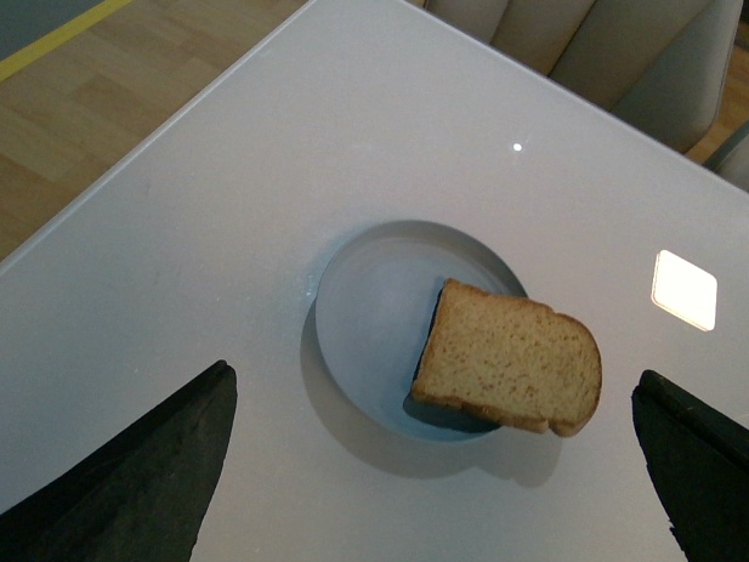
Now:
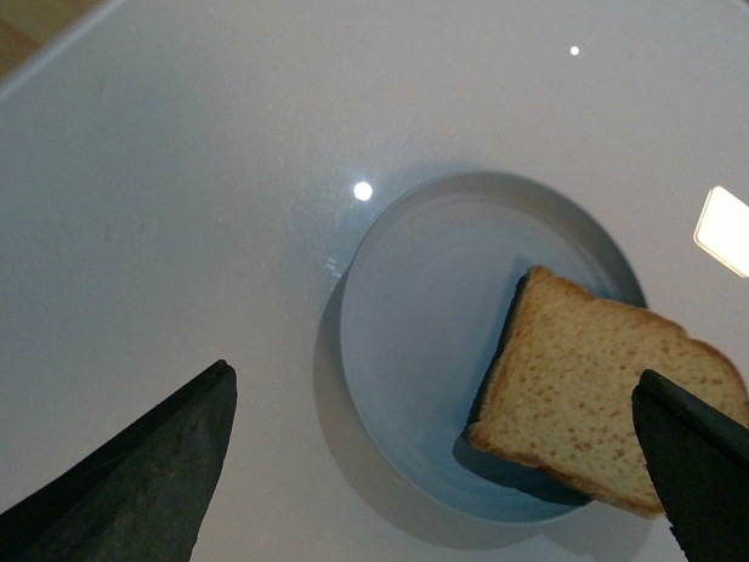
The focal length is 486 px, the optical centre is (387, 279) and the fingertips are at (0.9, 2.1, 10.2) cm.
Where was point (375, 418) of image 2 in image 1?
[347, 388]
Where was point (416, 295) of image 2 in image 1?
[367, 305]
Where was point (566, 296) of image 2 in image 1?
[470, 295]
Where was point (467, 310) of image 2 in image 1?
[405, 312]
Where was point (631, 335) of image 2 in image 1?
[515, 315]
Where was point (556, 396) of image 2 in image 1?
[468, 358]
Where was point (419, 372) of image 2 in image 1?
[374, 355]
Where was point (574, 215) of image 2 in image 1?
[472, 244]
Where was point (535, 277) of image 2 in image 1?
[448, 285]
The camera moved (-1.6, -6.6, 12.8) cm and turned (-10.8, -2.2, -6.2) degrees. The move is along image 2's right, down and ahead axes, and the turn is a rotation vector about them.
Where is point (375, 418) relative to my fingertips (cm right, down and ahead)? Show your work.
Match in image 1: (347, 388)
Lens distortion: small
With the camera's turn undone = (347, 388) rotated by (10.8, 2.2, 6.2) degrees = (360, 291)
Disparity in y = 291 - 418 = -127 px
Pixels from centre = 291 - 279 = 12 px
Depth = (focal length × move down - pixels from centre × move ahead) / disparity = (486 × (-6.6) - 12 × 12.8) / (-127) = (-3207.6 - 153.6) / (-127) = -3361.2 / (-127) = 26.5 cm
Right of the camera = (x - centre x) × depth / focal length = (375 - 387) × 26.5 / 486 = -0.7 cm
Down from the camera = (y - centre y) × depth / focal length = (418 - 279) × 26.5 / 486 = 7.6 cm
From the fingertips = (right, down, depth) - fingertips = (-0.7, 7.6, 26.5) - (0.9, 2.1, 10.2) = (-1.6, 5.5, 16.3) cm
Would closing now pinch that exact spot? no
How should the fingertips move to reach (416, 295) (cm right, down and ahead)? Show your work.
Match in image 1: (367, 305)
Lens distortion: small
With the camera's turn undone = (367, 305) rotated by (10.8, 2.2, 6.2) degrees = (388, 212)
Disparity in y = 212 - 295 = -83 px
Pixels from centre = 212 - 279 = -67 px
Depth = (focal length × move down - pixels from centre × move ahead) / disparity = (486 × (-6.6) - (-67) × 12.8) / (-83) = (-3207.6 - (-857.6)) / (-83) = -2350 / (-83) = 28.3 cm
Right of the camera = (x - centre x) × depth / focal length = (416 - 387) × 28.3 / 486 = 1.7 cm
Down from the camera = (y - centre y) × depth / focal length = (295 - 279) × 28.3 / 486 = 0.9 cm
From the fingertips = (right, down, depth) - fingertips = (1.7, 0.9, 28.3) - (0.9, 2.1, 10.2) = (0.8, -1.2, 18.1) cm
Would closing now pinch that exact spot? no
